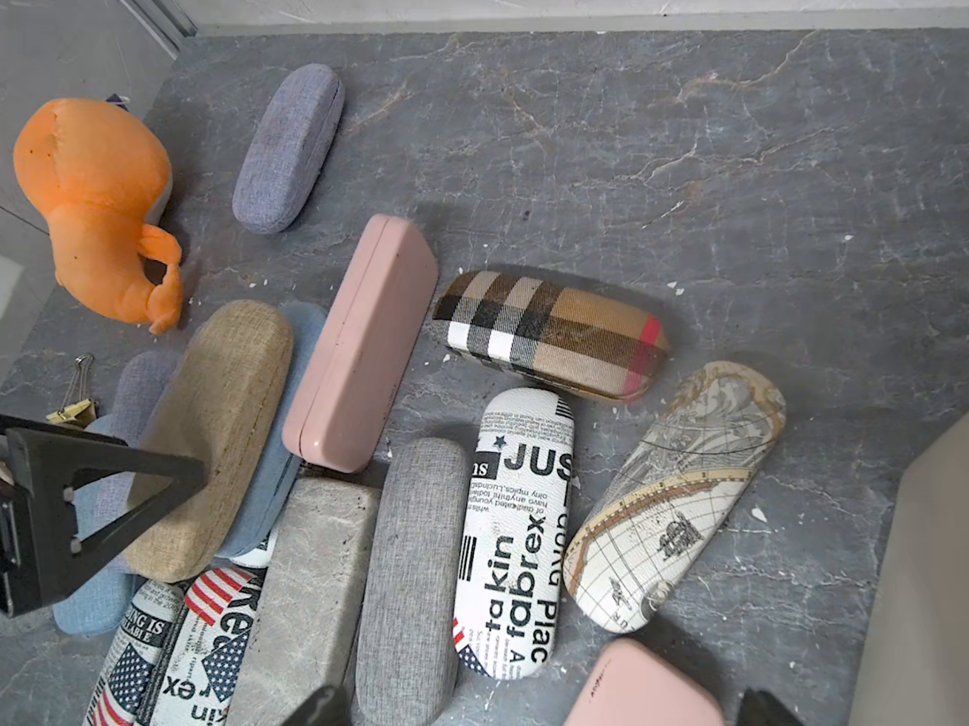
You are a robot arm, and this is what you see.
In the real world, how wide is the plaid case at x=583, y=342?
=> 0.058 m.
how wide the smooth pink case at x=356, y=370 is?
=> 0.064 m.
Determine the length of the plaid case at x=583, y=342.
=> 0.155 m.
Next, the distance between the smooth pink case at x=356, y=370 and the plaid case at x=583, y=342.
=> 0.143 m.
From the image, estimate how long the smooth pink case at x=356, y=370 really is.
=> 0.159 m.
